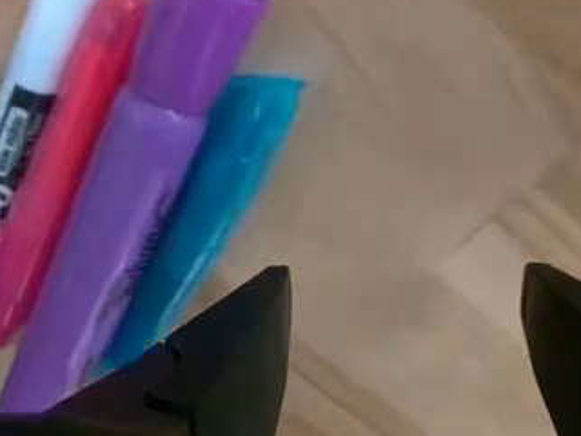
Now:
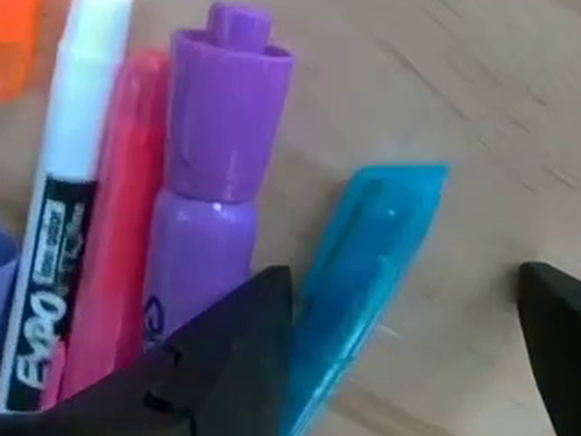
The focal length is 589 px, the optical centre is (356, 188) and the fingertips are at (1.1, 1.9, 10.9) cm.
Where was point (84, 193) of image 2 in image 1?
[44, 104]
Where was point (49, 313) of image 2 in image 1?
out of view
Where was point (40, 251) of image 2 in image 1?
out of view
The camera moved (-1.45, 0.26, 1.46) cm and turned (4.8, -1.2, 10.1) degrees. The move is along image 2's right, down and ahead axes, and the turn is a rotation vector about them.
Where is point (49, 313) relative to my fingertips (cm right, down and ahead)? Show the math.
In image 1: out of view, so can't triangulate
Depth by eye ≈ 10.1 cm
Right of the camera = (x - centre x) · depth / focal length = (49 - 356) · 10.1 / 589 = -5.3 cm
Down from the camera = (y - centre y) · depth / focal length = (313 - 188) · 10.1 / 589 = 2.1 cm
Offset = (right, down, depth) - fingertips = (-5.3, 2.1, 10.1) - (1.1, 1.9, 10.9) = (-6.4, 0.2, -0.8) cm
Is that point where the fingertips would close? no
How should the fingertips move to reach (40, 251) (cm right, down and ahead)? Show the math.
In image 1: out of view, so can't triangulate
Depth by eye ≈ 9.8 cm
Right of the camera = (x - centre x) · depth / focal length = (40 - 356) · 9.8 / 589 = -5.3 cm
Down from the camera = (y - centre y) · depth / focal length = (251 - 188) · 9.8 / 589 = 1.0 cm
Offset = (right, down, depth) - fingertips = (-5.3, 1.0, 9.8) - (1.1, 1.9, 10.9) = (-6.4, -0.9, -1.1) cm
Is that point where the fingertips would close? no
